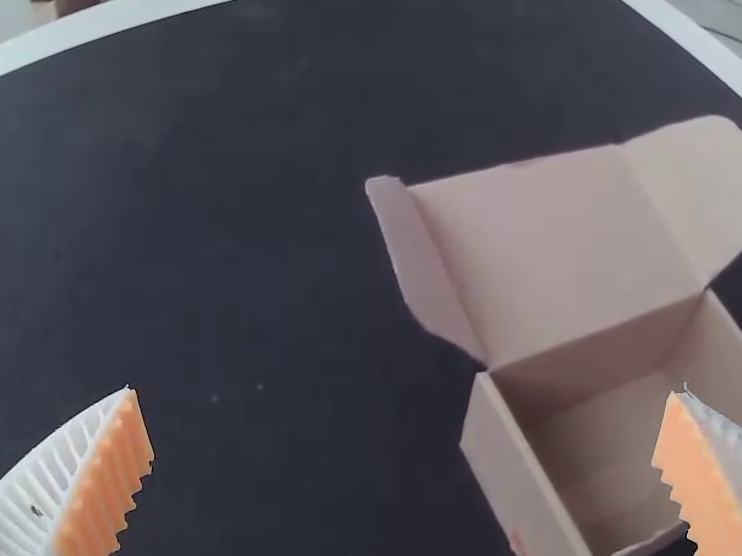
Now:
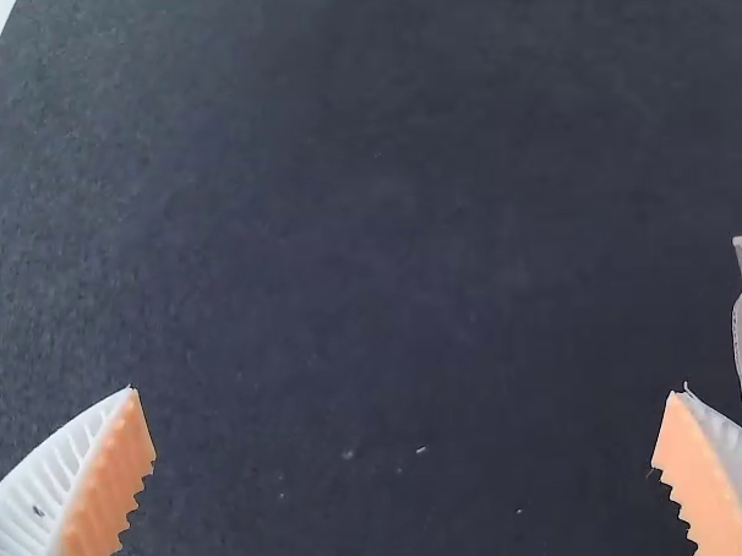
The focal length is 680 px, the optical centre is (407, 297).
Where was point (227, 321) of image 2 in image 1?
[123, 338]
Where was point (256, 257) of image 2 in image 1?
[136, 299]
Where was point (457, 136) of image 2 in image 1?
[253, 210]
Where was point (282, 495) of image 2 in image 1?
[174, 430]
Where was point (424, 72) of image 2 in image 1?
[227, 176]
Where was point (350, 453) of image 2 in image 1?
[215, 397]
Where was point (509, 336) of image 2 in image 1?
[302, 314]
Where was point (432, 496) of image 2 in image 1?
[270, 412]
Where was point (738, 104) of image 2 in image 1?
[451, 151]
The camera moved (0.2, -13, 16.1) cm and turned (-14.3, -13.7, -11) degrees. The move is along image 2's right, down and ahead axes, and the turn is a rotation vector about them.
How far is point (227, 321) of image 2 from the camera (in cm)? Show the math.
Same point in image 1: (123, 338)
Lens distortion: too large to triangulate
Estimated depth ≈ 32.4 cm
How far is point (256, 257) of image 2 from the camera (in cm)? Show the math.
Same point in image 1: (136, 299)
Lens distortion: too large to triangulate
Estimated depth ≈ 33.9 cm
